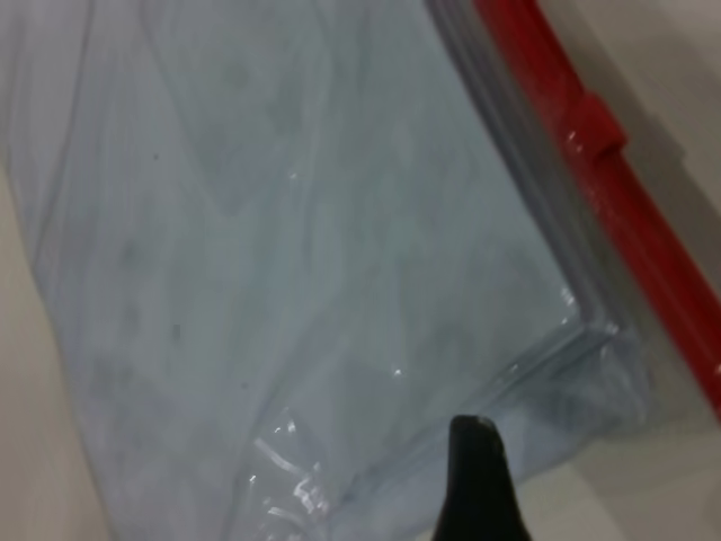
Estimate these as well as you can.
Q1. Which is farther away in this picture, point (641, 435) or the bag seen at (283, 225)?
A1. bag seen at (283, 225)

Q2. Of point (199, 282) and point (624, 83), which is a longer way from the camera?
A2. point (199, 282)

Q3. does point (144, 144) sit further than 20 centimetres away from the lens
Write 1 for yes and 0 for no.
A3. 1

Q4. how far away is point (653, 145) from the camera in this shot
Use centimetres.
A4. 15.3

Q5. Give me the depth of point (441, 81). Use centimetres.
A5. 18.1

